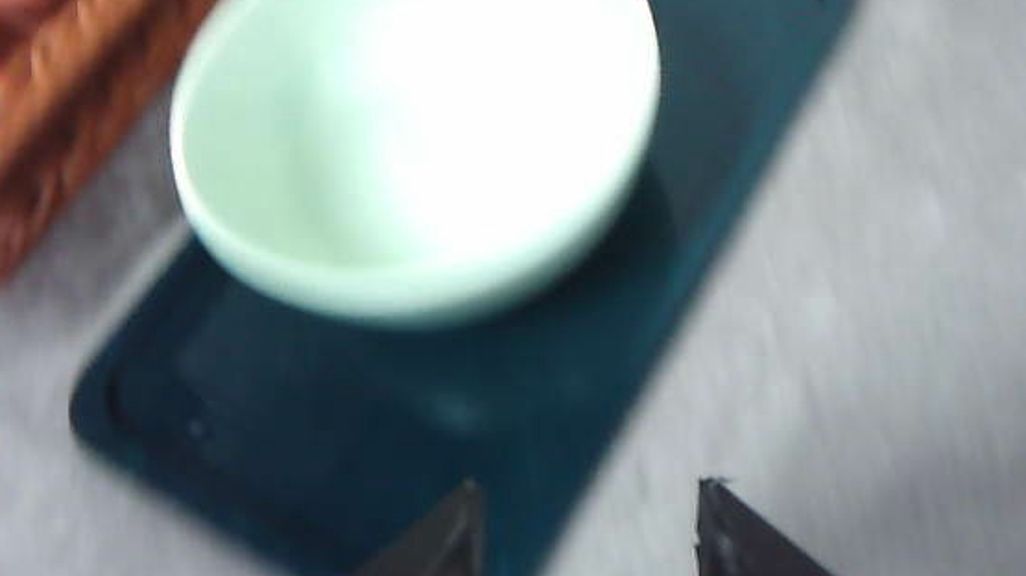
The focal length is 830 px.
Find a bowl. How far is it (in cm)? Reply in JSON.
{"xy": [416, 100], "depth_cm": 27.5}
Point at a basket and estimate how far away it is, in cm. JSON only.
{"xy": [80, 80], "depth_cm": 27.8}
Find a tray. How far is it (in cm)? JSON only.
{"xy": [309, 432], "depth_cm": 25.1}
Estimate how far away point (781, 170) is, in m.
0.27
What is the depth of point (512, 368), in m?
0.25
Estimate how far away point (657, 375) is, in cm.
24.5
